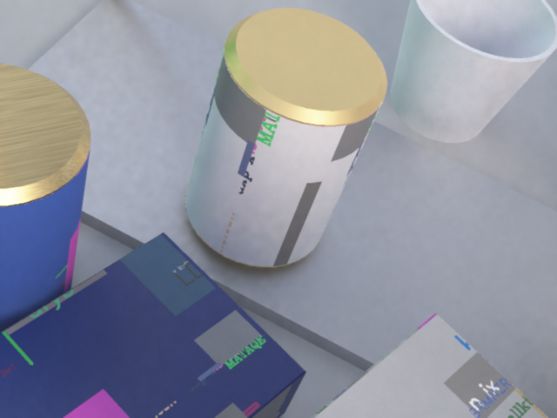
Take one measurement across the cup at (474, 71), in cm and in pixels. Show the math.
True span ≈ 8.5 cm
Edges: (394, 71), (534, 71)
Span in pixels = 534 - 394 = 140 px
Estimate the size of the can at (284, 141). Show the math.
True span ≈ 12.6 cm
Edges: (251, 266), (320, 13)
Span in pixels = √((320 - 251)² + (266 - 13)²) = 262 px
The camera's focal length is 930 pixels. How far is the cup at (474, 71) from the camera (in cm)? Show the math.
Depth = focal length · true span / span in pixels = 930 · 8.5 / 140 = 56.5 cm
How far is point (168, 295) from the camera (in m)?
0.41
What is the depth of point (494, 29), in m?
0.58
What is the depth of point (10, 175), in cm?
33.7
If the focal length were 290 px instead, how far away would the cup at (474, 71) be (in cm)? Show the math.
Depth = focal length · true span / span in pixels = 290 · 8.5 / 140 = 17.6 cm
